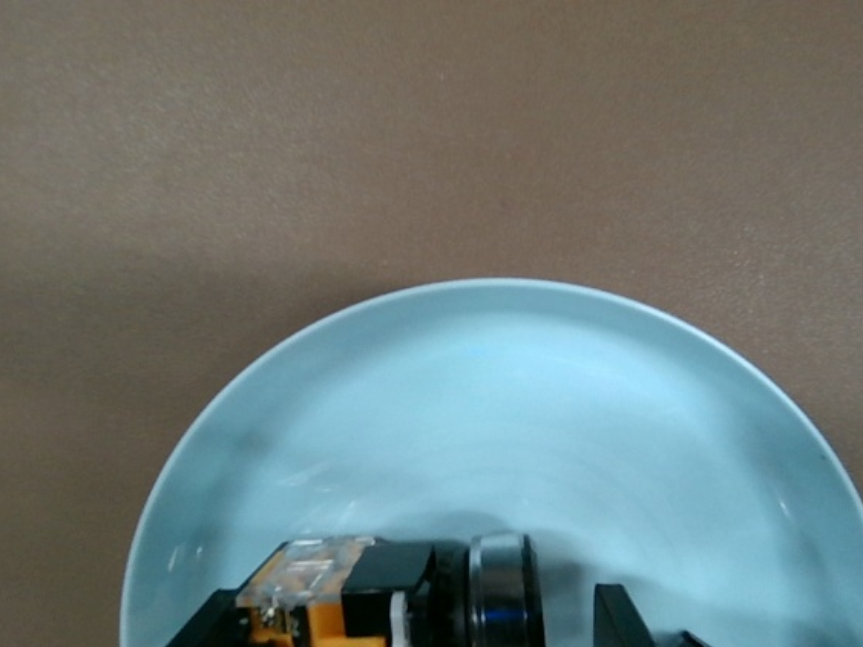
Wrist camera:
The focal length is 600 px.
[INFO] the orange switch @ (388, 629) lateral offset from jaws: left: 0.005 metres
